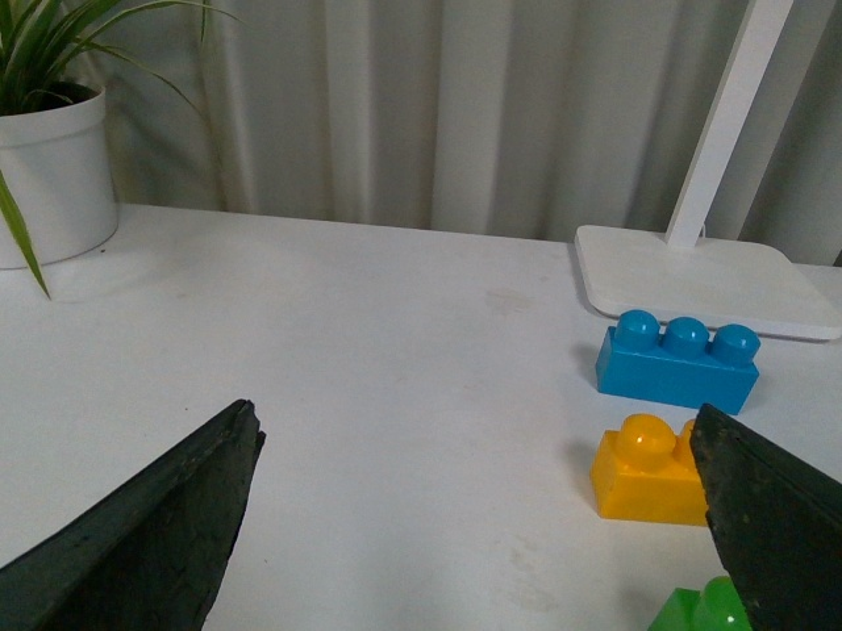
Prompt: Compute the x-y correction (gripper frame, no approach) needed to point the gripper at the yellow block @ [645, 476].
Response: right: 10.5 cm, then down: 13.4 cm

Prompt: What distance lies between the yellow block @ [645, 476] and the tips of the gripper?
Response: 20.4 cm

